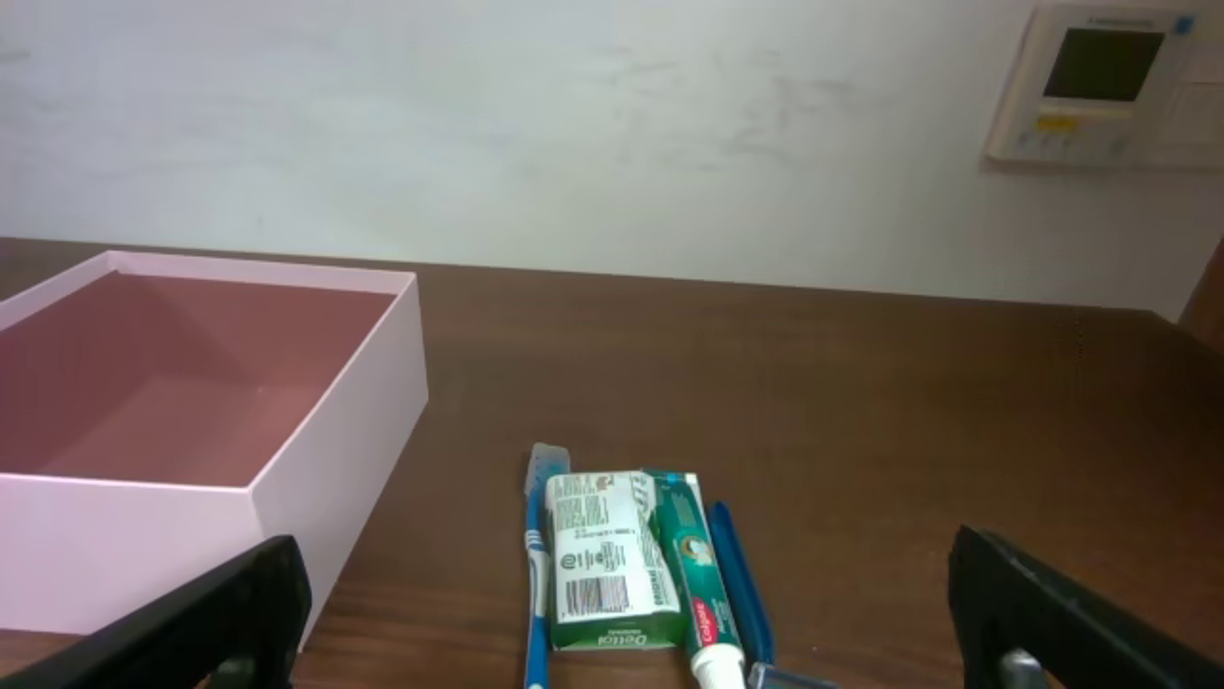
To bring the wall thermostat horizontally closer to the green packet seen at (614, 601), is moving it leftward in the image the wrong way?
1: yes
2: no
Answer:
2: no
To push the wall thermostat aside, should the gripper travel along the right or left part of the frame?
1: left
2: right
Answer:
2: right
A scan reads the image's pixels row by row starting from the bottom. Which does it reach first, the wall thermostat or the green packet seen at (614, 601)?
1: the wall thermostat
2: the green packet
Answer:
2: the green packet
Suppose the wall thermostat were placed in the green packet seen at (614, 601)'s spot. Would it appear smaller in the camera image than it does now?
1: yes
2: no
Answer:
2: no
